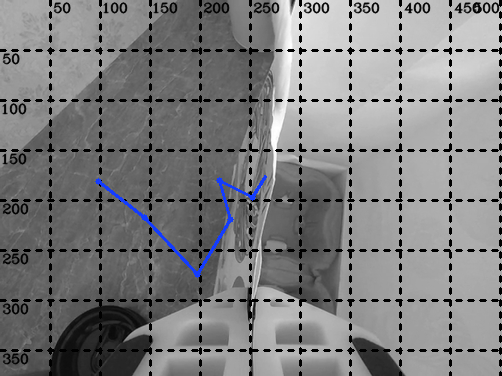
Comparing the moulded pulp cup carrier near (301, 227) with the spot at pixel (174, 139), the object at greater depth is the spot at pixel (174, 139).
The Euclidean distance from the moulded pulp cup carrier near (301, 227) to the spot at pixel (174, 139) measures 22.4cm.
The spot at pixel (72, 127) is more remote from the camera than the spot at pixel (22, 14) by 9.1cm.
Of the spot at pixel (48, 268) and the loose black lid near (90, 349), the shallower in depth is the loose black lid near (90, 349).
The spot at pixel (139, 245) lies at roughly 37.9cm from the camera.
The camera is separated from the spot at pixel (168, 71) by 47.0cm.
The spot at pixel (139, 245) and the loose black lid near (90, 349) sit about 11.9cm from each other.
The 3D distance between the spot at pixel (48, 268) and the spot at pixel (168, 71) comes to 31.9cm.
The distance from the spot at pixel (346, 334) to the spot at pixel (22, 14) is 47.5cm.
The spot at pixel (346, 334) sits 6.5cm from the camera.
